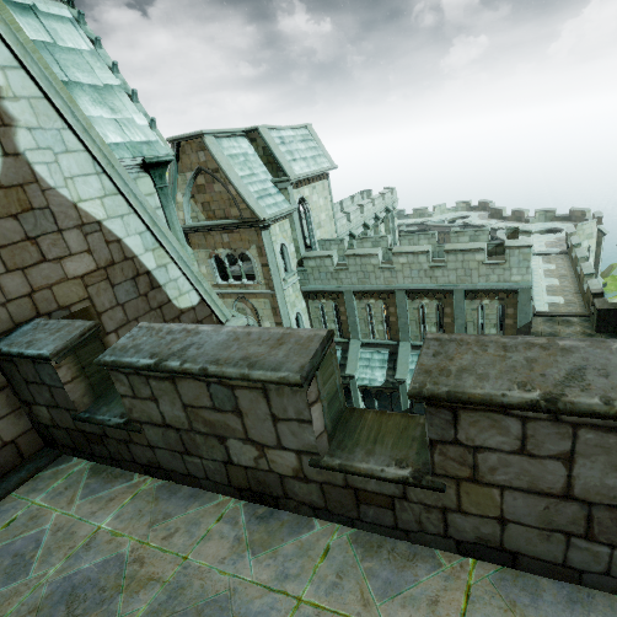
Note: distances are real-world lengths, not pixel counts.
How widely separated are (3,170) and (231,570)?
544 centimetres

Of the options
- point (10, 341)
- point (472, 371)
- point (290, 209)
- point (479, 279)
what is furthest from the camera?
point (290, 209)

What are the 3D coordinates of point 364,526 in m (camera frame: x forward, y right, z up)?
(3.44, 0.52, -1.97)

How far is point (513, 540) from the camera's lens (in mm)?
2751

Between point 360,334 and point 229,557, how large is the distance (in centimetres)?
2134

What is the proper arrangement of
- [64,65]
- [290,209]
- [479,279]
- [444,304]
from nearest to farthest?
[64,65] < [479,279] < [444,304] < [290,209]

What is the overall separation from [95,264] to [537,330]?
23633 mm

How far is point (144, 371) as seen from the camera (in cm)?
391

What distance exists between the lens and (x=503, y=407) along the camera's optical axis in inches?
91.9

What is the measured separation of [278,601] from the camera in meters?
3.07

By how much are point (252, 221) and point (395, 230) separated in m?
25.0

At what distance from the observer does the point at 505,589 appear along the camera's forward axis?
2.75 meters

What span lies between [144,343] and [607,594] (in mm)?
4460

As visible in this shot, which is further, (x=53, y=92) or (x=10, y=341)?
(x=53, y=92)

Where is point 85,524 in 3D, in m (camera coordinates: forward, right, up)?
(4.30, -2.34, -2.29)

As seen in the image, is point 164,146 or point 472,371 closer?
point 472,371

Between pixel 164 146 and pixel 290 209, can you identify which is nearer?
pixel 164 146

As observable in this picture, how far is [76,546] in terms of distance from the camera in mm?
4053

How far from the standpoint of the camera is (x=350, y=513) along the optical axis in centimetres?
344

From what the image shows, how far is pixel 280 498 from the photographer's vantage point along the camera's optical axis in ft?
12.5

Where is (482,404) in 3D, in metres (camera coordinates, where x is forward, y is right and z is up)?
(2.39, 1.11, -0.62)

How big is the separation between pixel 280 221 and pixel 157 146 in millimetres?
14977

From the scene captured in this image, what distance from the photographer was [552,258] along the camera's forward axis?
111 feet
